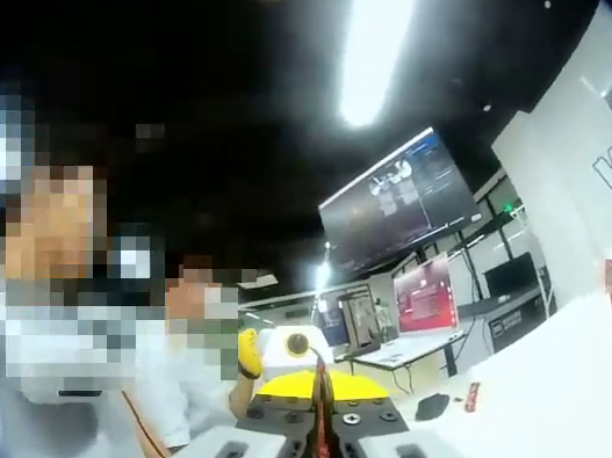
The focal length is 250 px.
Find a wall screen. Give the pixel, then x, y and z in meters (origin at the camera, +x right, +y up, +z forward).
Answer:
(396, 203), at (0.307, 0.092, 0.799)

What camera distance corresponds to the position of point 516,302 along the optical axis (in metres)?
1.671

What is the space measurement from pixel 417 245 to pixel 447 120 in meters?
2.154

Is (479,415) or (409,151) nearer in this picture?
(479,415)

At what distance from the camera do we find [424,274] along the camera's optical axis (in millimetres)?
747

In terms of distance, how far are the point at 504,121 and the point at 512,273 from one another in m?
1.986

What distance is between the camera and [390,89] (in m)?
1.829

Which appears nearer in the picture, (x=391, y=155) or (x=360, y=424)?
(x=360, y=424)

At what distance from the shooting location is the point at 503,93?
1.636 meters

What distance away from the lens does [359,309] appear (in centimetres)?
570.3

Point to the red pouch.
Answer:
(322, 431)

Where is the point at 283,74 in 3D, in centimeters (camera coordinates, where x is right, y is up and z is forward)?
(-18.9, 121.9, 165.3)

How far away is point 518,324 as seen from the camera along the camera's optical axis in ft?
5.185

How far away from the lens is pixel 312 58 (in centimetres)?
154.2

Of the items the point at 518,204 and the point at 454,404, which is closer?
the point at 454,404

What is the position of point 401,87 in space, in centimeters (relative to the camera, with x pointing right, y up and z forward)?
(80.4, 127.9, 179.6)

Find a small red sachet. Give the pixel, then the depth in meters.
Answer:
(473, 395), 0.333 meters

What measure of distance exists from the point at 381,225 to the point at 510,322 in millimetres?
2019

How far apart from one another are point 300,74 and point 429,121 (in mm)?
1386

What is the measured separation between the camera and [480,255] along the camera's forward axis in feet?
11.545
